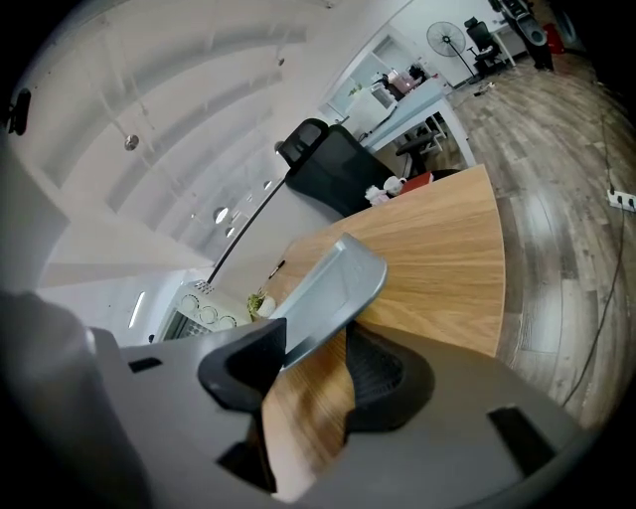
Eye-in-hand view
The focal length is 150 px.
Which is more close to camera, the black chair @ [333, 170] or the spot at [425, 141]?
The spot at [425, 141].
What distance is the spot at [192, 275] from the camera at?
Roughly 388.6 centimeters.
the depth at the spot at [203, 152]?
Roughly 290.3 centimeters.
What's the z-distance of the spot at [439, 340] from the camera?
Roughly 8.6 centimeters.
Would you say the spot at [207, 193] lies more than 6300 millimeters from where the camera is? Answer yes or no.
No.
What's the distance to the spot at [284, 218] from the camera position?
Roughly 81.2 centimeters.
